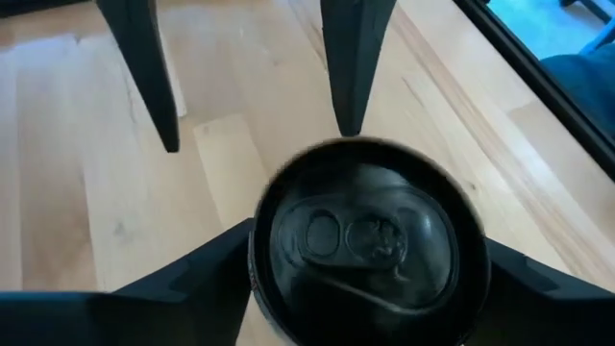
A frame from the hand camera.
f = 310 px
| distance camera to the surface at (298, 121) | 11.1 inches |
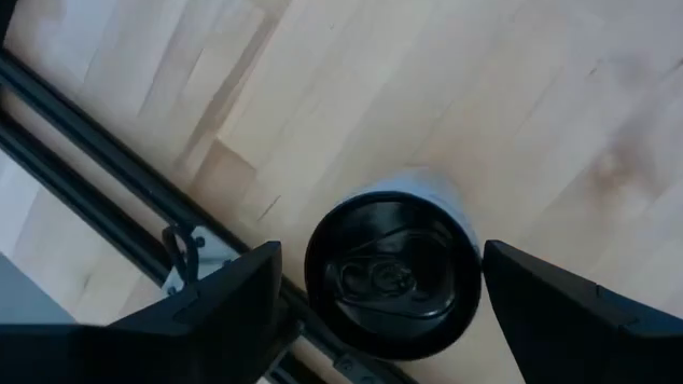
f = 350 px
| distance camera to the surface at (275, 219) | 11.3 inches |
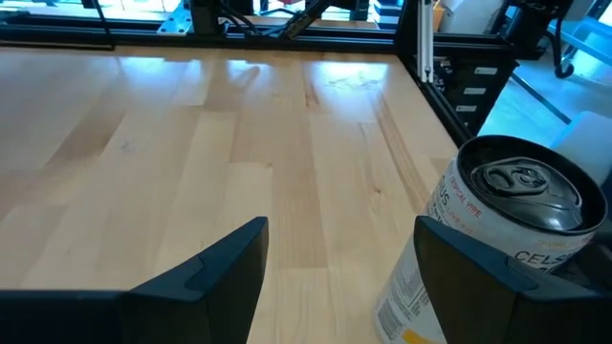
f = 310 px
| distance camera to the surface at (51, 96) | 16.0 inches |
